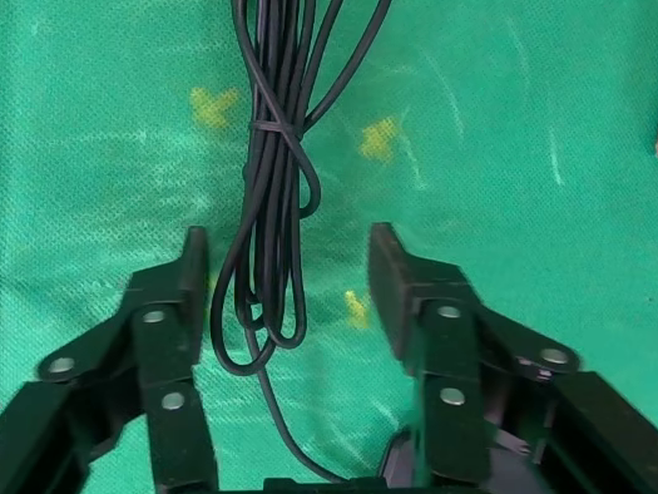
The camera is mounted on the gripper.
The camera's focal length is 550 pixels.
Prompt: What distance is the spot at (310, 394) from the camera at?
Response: 0.189 m

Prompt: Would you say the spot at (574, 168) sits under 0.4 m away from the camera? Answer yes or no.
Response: Yes

